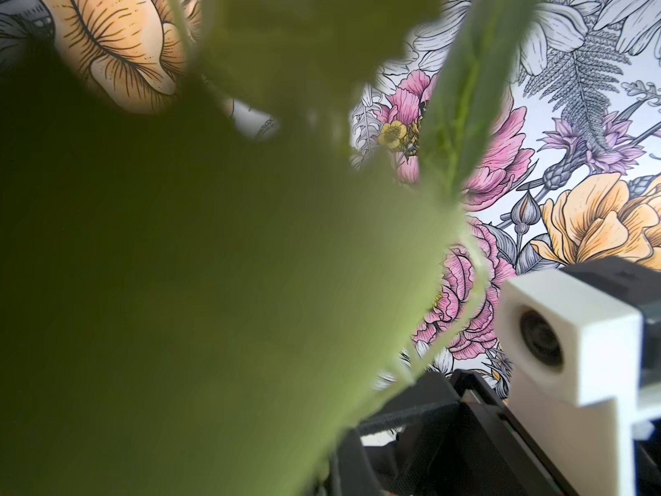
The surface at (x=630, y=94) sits four hundred sixty-six millimetres from the camera.
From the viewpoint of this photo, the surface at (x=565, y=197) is five hundred twenty-five millimetres away.
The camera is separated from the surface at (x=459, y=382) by one hundred fifty-eight millimetres.
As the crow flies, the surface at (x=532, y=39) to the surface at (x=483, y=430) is six hundred fifty-three millimetres.
